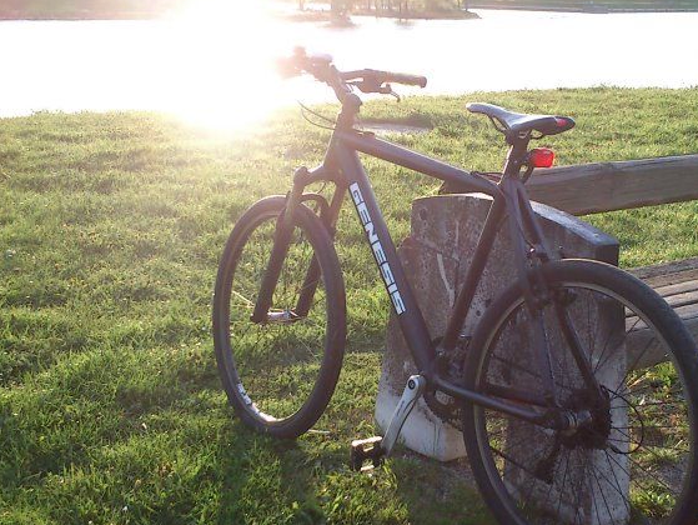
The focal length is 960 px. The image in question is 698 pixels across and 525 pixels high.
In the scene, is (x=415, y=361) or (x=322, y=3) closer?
(x=415, y=361)

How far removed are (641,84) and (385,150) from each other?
1451 centimetres

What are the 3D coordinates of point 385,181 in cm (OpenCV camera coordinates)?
(30, -65, 776)

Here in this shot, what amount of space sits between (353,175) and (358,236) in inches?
113

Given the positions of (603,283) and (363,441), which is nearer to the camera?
(603,283)

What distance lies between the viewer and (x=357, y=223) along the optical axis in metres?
6.59

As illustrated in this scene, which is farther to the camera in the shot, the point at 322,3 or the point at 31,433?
the point at 322,3

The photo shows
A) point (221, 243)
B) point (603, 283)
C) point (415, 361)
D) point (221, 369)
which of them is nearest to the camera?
point (603, 283)

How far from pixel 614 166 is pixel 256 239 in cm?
155

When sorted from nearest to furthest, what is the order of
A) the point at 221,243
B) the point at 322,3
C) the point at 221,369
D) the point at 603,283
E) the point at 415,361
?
the point at 603,283, the point at 415,361, the point at 221,369, the point at 221,243, the point at 322,3

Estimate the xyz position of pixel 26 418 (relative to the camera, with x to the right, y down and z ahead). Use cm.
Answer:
(-121, 59, 374)

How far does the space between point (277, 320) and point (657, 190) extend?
1.69 meters

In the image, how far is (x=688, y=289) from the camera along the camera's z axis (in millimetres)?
3758

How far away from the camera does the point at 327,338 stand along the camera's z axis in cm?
333

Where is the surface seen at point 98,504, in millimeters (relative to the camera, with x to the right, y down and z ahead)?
(-796, 771, 3142)

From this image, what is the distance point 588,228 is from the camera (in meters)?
2.85

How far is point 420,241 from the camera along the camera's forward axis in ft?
11.3

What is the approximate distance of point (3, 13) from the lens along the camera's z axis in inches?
1511

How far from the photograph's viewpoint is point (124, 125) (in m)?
10.3

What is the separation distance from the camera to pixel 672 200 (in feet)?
13.6

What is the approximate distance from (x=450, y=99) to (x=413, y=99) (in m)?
0.56

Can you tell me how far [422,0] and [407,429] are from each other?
4880 cm

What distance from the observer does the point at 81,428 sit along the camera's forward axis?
12.0ft
